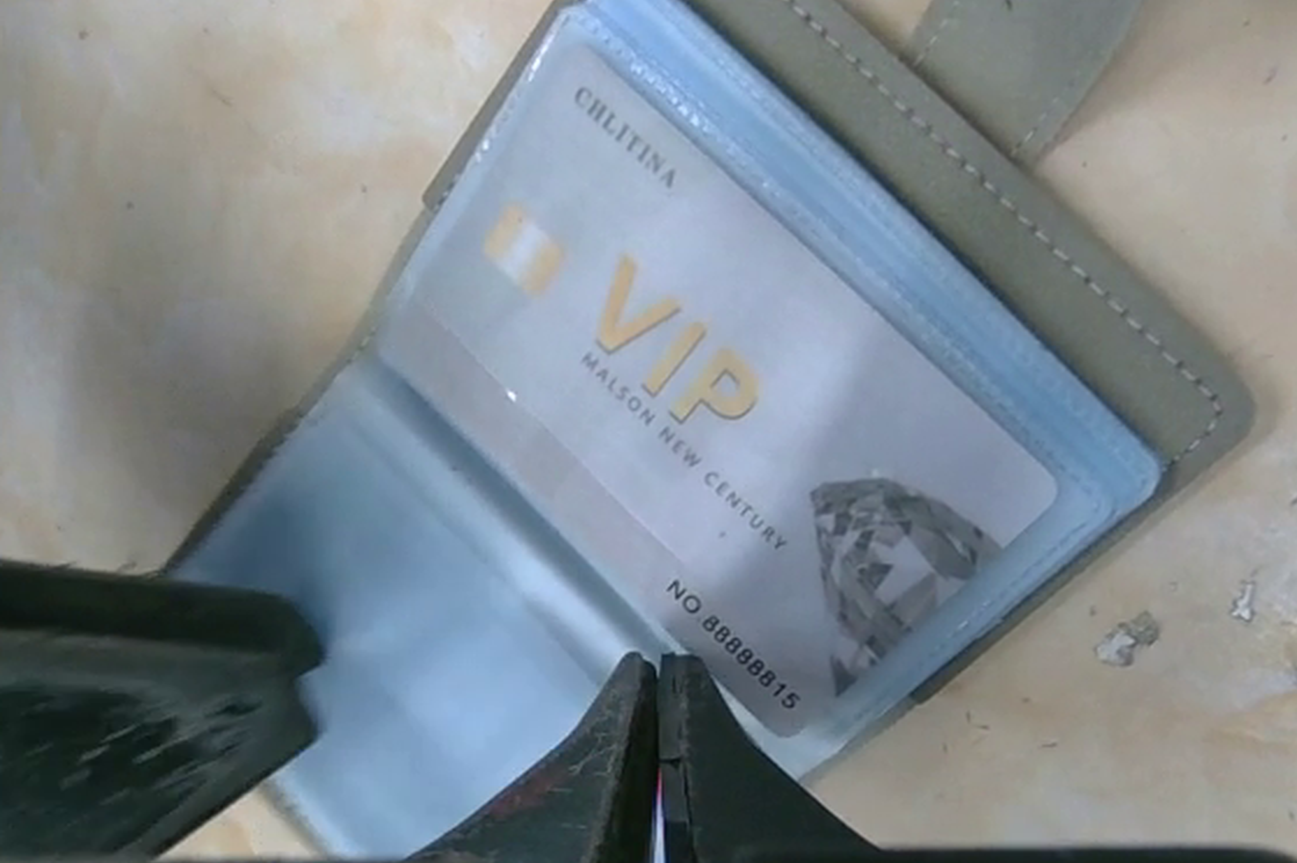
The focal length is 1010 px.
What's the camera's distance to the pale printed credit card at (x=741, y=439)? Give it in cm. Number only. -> 13.7
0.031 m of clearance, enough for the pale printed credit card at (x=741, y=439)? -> No
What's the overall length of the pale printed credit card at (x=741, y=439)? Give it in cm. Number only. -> 9.0
